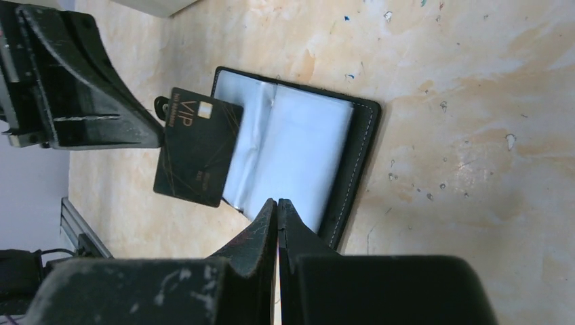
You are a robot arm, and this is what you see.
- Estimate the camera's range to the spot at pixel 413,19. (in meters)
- 0.142 meters, roughly.
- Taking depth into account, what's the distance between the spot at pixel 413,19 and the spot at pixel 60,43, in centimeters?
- Close to 22.9 centimeters.
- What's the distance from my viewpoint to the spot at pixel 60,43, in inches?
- The spot at pixel 60,43 sits about 8.0 inches away.
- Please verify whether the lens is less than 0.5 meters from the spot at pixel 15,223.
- No
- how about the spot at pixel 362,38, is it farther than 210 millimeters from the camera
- No
